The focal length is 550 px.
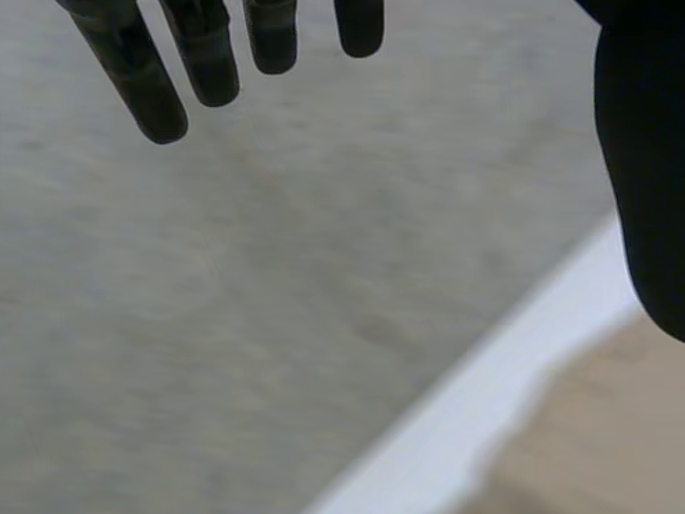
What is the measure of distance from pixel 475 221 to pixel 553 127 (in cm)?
18.8

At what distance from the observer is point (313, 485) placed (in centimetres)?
61.0

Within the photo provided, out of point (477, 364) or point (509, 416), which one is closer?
point (509, 416)

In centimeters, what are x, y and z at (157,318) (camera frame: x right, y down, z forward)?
(-19.4, 6.6, 58.9)

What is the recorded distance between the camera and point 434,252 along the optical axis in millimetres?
678

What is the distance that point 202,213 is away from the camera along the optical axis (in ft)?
2.008

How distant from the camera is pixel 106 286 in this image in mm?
580

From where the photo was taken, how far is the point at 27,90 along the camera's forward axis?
580 millimetres

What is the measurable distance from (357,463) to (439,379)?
0.139 metres

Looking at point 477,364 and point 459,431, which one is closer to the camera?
point 459,431

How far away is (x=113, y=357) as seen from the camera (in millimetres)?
574

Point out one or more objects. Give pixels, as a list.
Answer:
- shorts [656,467]

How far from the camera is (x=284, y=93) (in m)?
0.650

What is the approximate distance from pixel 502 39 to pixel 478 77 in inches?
2.76

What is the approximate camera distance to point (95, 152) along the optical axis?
59.0 cm

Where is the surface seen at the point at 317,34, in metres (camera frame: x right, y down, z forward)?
(-0.030, -0.272, 0.669)

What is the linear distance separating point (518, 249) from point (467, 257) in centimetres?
7.7
